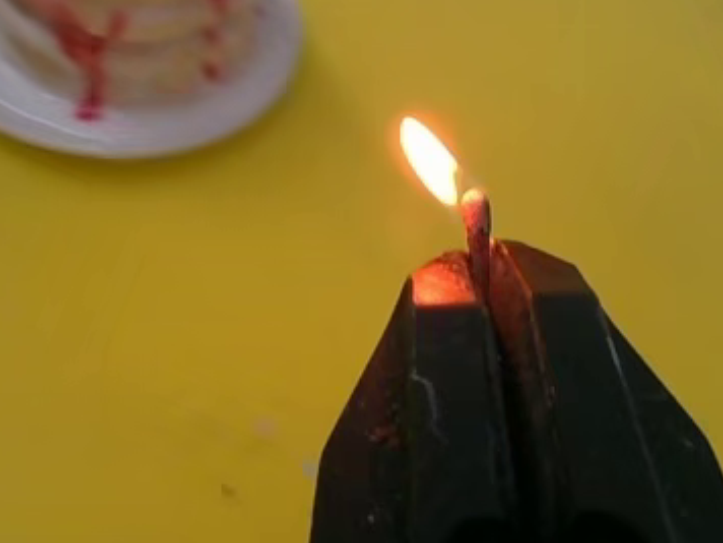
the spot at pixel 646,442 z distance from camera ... 6.6 cm
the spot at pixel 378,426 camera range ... 7.0 cm
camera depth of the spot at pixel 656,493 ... 6.1 cm
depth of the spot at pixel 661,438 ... 6.7 cm
